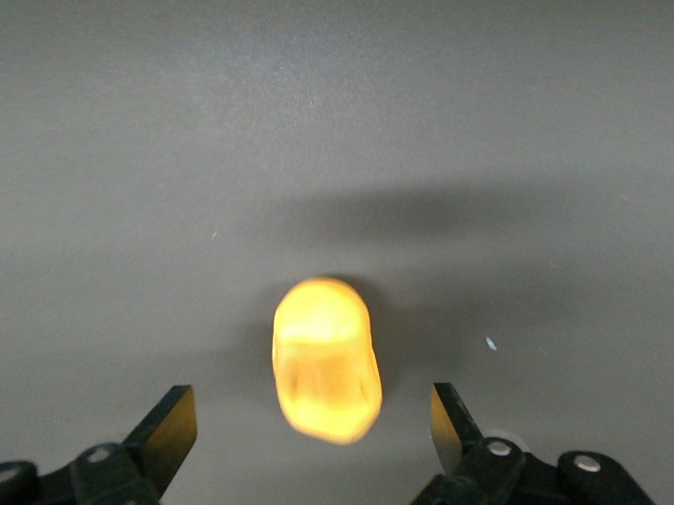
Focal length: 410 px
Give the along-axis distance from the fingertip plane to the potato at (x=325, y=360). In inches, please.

1.7

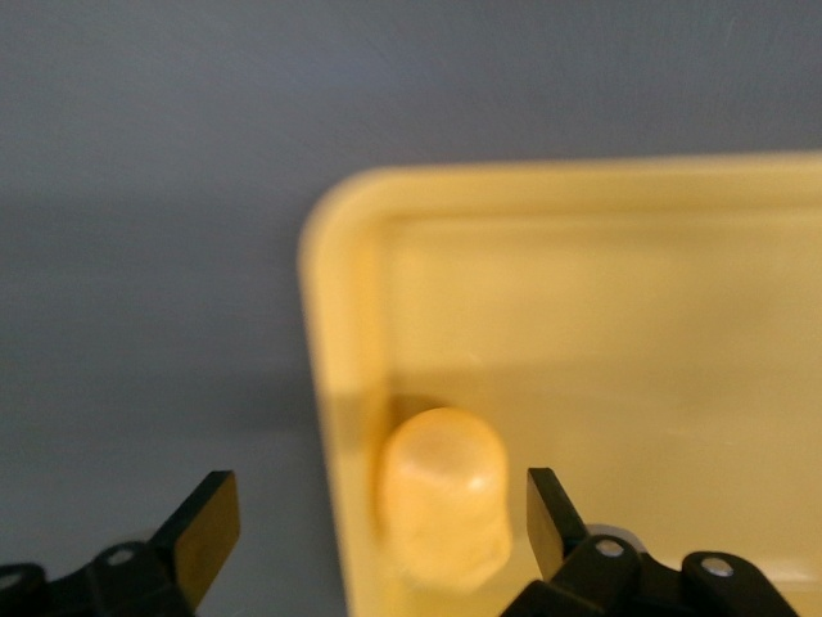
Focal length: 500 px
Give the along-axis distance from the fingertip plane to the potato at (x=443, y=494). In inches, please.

1.4

